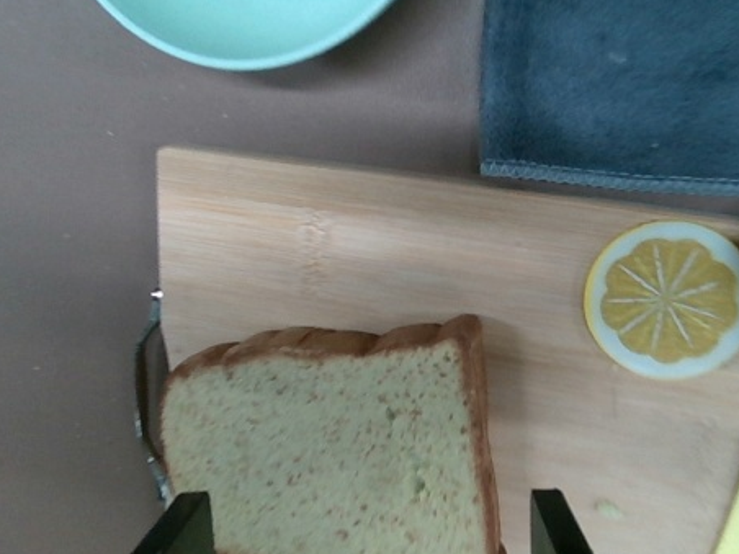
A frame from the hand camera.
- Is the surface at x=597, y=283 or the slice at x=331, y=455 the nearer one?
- The surface at x=597, y=283
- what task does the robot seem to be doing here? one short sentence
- It seems to be reaching for the bread on the board.
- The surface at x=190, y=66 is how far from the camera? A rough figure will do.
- 259mm
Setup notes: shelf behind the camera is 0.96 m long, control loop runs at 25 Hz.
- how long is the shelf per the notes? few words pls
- 0.96 m
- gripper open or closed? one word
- Open
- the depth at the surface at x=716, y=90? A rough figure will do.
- 202mm
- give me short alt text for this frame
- Bread and lemon slice on wooden board
